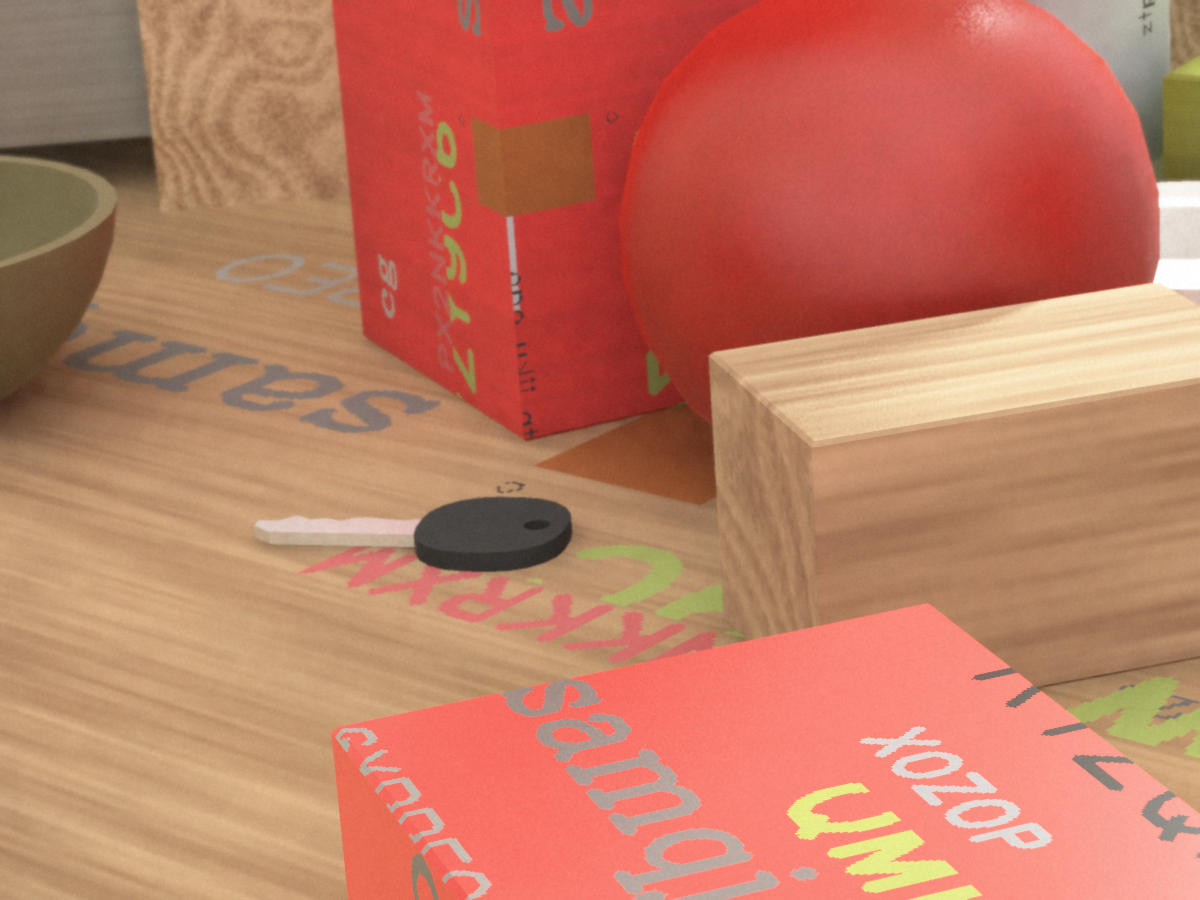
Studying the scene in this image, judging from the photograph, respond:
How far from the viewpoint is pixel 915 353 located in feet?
1.473

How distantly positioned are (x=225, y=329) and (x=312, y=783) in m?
0.196

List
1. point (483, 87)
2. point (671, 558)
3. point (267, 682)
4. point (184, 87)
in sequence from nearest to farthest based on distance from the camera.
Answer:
point (267, 682)
point (671, 558)
point (483, 87)
point (184, 87)

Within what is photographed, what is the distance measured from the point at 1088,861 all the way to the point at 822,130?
0.540 feet

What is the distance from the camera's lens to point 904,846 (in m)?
0.341

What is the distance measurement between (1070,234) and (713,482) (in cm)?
7.3

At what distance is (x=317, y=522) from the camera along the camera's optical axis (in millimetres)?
507

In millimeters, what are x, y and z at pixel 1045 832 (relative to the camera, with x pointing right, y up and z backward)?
(45, -38, -342)

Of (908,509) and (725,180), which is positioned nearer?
(908,509)

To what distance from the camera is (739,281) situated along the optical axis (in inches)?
18.90

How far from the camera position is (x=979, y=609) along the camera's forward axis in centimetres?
43.3

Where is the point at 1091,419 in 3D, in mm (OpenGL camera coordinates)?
(62, 4, -429)

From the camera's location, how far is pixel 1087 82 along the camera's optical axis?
48.8cm

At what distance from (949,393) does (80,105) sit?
1.027 ft

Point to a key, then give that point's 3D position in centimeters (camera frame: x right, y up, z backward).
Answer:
(447,533), at (-2.2, -1.2, -49.8)

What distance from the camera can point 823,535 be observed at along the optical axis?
42.3 centimetres

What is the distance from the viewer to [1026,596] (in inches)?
17.10

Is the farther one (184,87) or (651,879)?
(184,87)
